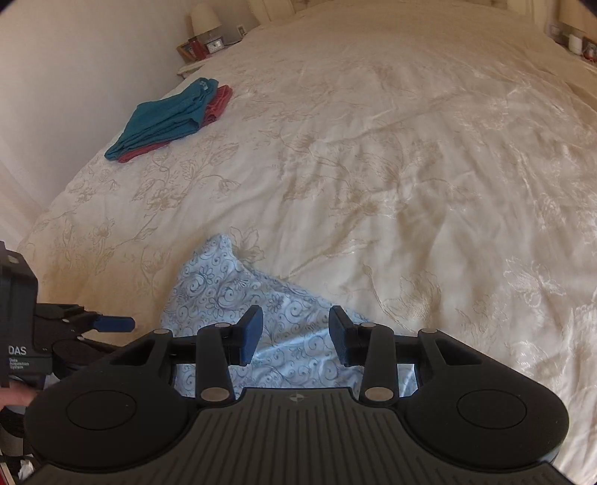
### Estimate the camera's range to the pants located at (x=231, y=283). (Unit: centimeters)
27.6 cm

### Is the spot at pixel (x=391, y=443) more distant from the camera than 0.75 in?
Yes

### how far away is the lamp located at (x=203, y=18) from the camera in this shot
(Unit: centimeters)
133.3 cm

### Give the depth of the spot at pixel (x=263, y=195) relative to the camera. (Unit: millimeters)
372 mm

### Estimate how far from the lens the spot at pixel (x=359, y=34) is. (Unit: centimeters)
78.8 cm

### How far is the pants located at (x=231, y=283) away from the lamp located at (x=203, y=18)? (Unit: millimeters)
2018 mm

